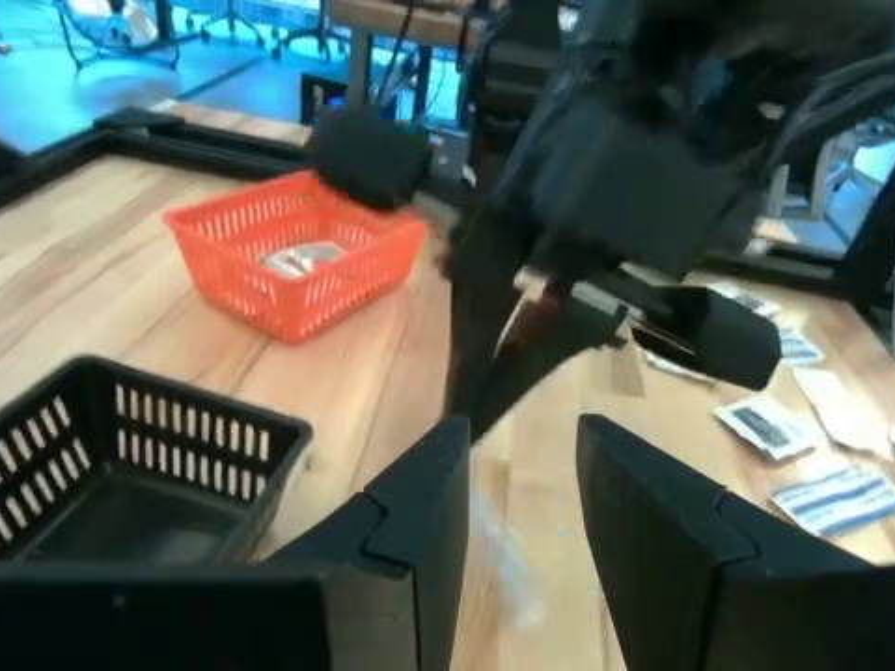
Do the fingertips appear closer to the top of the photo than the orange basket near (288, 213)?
No.

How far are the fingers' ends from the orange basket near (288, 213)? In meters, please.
I estimate 0.407 m.

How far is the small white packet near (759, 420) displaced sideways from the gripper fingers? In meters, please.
It's 0.182 m to the right.

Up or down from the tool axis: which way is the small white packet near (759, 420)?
Go down.

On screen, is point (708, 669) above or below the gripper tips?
Point (708, 669) appears below the gripper tips in the shot.

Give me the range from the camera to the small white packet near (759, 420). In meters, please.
About 0.403 m from the camera.

